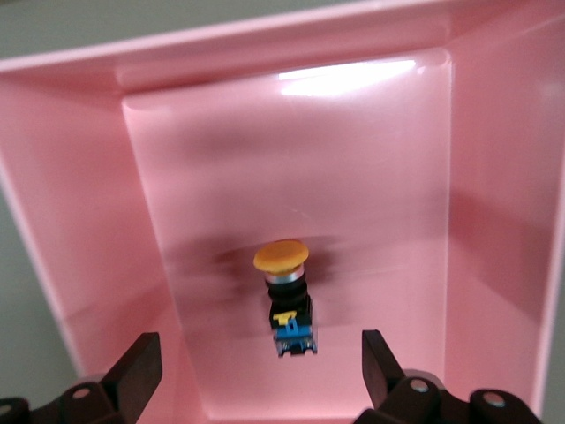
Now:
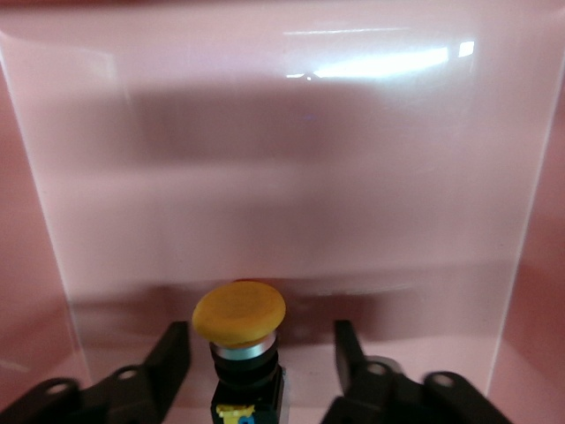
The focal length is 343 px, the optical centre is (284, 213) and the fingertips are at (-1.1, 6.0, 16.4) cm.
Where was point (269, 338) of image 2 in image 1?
[300, 268]
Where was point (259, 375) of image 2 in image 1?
[296, 293]
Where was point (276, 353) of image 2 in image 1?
[306, 283]
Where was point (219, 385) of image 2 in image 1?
[272, 304]
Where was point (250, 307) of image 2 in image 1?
[287, 251]
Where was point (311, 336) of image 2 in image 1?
[325, 275]
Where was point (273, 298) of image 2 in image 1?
[301, 246]
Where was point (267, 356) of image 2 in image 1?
[301, 281]
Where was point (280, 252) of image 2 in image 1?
[302, 219]
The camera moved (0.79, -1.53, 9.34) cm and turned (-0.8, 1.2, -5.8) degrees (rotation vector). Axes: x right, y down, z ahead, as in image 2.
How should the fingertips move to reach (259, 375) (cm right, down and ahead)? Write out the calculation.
Same point in image 1: (296, 293)
Lens distortion: small
Corrected for the turn = (296, 293) rotated by (0.8, -1.2, 5.8) degrees = (281, 288)
Parallax in y = 288 − 375 = -87 px
Pixels from centre = 288 − 213 = 75 px
Depth = (focal length × move down − pixels from centre × move ahead) ÷ parallax = (343 × (-1.53) − 75 × 9.34) ÷ (-87) = (-524.79 − 700.5) ÷ (-87) = -1225.29 ÷ (-87) = 14.1 cm
Right of the camera = (x − centre x) × depth ÷ focal length = (259 − 284) × 14.1 ÷ 343 = -1.0 cm
Down from the camera = (y − centre y) × depth ÷ focal length = (375 − 213) × 14.1 ÷ 343 = 6.7 cm
Offset = (right, down, depth) − fingertips = (-1.0, 6.7, 14.1) − (-1.1, 6.0, 16.4) = (0.1, 0.7, -2.3) cm
Between the fingers? yes
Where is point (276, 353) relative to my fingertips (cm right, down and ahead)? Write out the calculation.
Same point in image 1: (306, 283)
Lens distortion: small
Corrected for the turn = (306, 283) rotated by (0.8, -1.2, 5.8) degrees = (292, 279)
Parallax in y = 279 − 353 = -74 px
Pixels from centre = 279 − 213 = 66 px
Depth = (focal length × move down − pixels from centre × move ahead) ÷ parallax = (343 × (-1.53) − 66 × 9.34) ÷ (-74) = (-524.79 − 616.44) ÷ (-74) = -1141.23 ÷ (-74) = 15.4 cm
Right of the camera = (x − centre x) × depth ÷ focal length = (276 − 284) × 15.4 ÷ 343 = -0.4 cm
Down from the camera = (y − centre y) × depth ÷ focal length = (353 − 213) × 15.4 ÷ 343 = 6.3 cm
Offset = (right, down, depth) − fingertips = (-0.4, 6.3, 15.4) − (-1.1, 6.0, 16.4) = (0.7, 0.3, -1.0) cm
Between the fingers? yes
